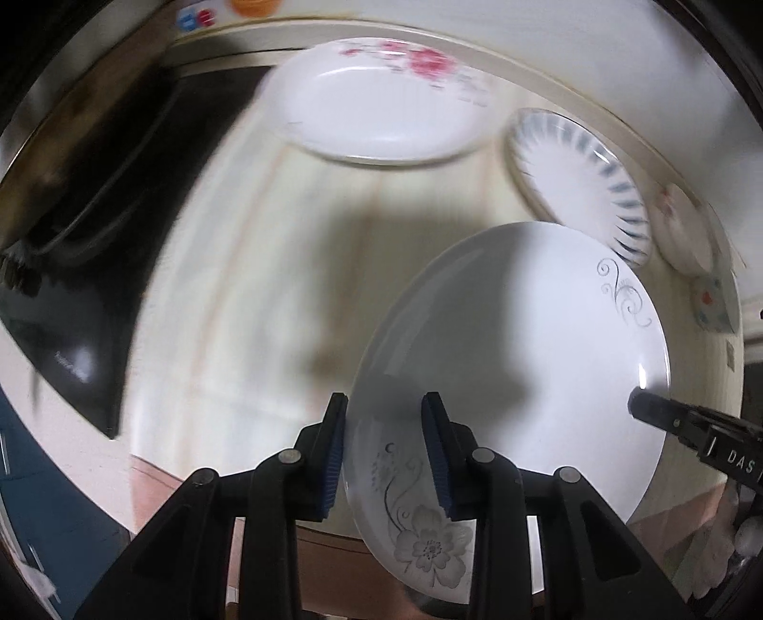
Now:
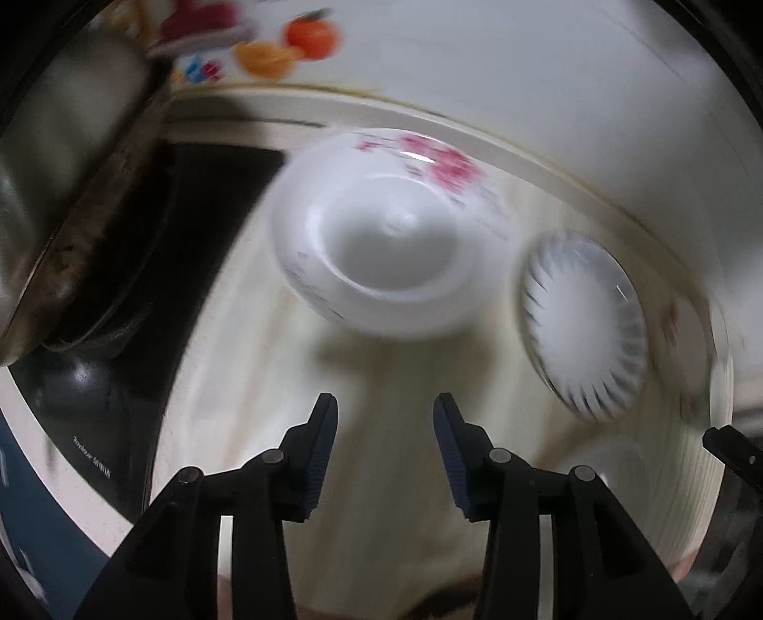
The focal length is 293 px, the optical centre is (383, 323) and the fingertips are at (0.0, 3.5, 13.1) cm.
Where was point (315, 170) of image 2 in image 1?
[304, 68]
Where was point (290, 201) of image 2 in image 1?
[282, 89]
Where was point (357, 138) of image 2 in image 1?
[341, 45]
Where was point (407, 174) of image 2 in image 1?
[388, 69]
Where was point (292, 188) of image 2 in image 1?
[284, 81]
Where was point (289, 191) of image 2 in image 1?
[281, 83]
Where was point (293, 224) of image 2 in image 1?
[286, 105]
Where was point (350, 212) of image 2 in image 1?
[338, 94]
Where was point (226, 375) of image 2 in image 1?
[213, 233]
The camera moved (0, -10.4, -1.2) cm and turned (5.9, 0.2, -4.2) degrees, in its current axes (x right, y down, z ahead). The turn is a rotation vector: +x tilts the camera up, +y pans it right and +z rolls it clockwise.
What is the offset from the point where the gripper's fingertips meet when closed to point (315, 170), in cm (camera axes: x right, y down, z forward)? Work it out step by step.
In image 1: (304, 68)
Lens distortion: too large to triangulate
Estimated depth ~ 25.1 cm
Right of the camera ~ -6.6 cm
Down from the camera ~ -14.8 cm
From the fingertips = (right, down, depth) - fingertips = (-6.6, -14.8, 25.1) - (0.0, 3.5, 13.1) = (-6.6, -18.3, 12.0) cm
Between the fingers? no
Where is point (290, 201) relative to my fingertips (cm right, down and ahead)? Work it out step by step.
In image 1: (282, 89)
Lens distortion: too large to triangulate
Estimated depth ~ 24.2 cm
Right of the camera ~ -8.6 cm
Down from the camera ~ -11.2 cm
From the fingertips = (right, down, depth) - fingertips = (-8.6, -11.2, 24.2) - (0.0, 3.5, 13.1) = (-8.6, -14.7, 11.1) cm
Between the fingers? no
